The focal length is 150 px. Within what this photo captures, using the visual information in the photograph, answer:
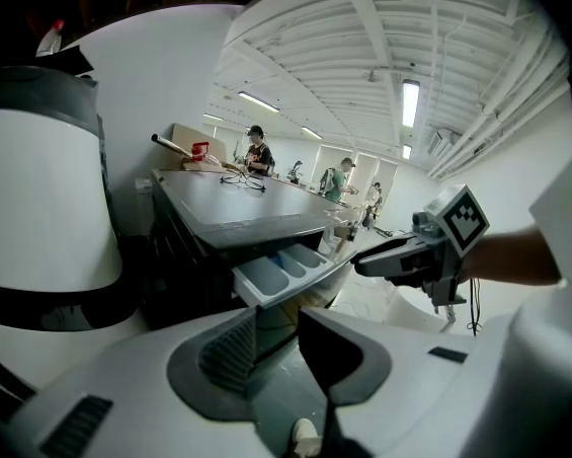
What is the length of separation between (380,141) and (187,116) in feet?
16.07

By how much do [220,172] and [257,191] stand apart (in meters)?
0.30

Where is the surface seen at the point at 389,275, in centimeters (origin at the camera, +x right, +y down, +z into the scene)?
(14.9, 6.5, 19.1)

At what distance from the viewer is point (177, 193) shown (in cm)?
25.1

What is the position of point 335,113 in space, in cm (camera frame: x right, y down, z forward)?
(129.5, -294.5, 331.9)

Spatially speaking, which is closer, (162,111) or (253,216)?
(253,216)

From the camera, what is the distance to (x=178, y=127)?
3.253 ft

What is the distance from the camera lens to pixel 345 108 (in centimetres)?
288.5

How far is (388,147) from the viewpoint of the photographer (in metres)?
3.90

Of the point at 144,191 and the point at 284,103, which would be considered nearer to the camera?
the point at 144,191

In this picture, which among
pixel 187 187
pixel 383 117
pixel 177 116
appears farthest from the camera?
pixel 383 117

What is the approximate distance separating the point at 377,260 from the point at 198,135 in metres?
1.62

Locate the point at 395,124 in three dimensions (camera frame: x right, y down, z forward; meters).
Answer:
(2.155, -2.058, 2.315)

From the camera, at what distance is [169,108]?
2.870ft

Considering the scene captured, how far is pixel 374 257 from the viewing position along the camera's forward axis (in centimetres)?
20.3

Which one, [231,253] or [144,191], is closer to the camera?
[231,253]

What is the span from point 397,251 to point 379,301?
2.14 meters

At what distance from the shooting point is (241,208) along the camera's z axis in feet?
0.85

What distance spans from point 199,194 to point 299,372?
3.520 ft

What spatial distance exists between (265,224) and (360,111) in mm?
4017

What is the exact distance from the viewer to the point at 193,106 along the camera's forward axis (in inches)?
40.61

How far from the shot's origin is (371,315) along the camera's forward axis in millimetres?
1506

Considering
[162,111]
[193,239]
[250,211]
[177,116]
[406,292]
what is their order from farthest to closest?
[406,292] > [177,116] > [162,111] > [250,211] > [193,239]
